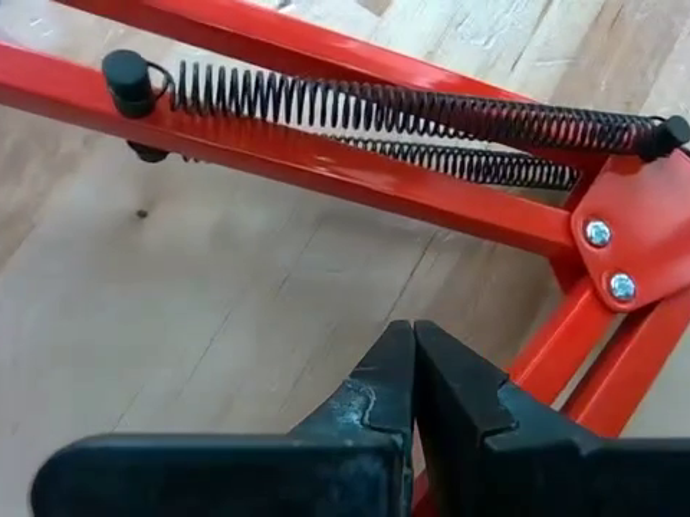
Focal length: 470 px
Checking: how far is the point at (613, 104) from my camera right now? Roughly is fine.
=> 15 centimeters
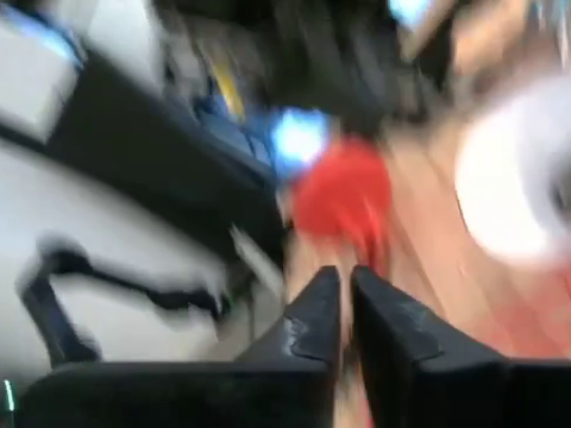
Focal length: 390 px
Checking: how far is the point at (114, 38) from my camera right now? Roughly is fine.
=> 260 centimeters
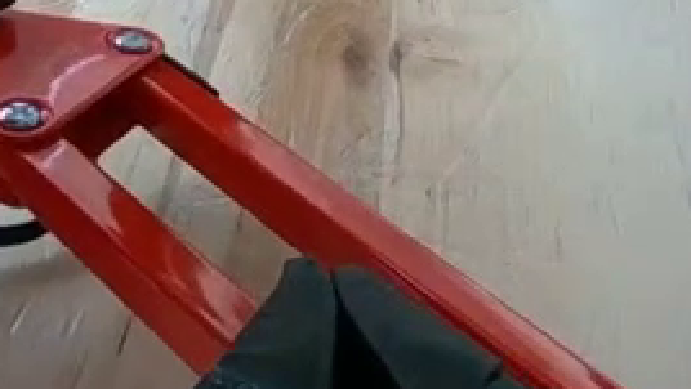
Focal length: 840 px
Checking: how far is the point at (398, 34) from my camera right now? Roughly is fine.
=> 21 centimeters
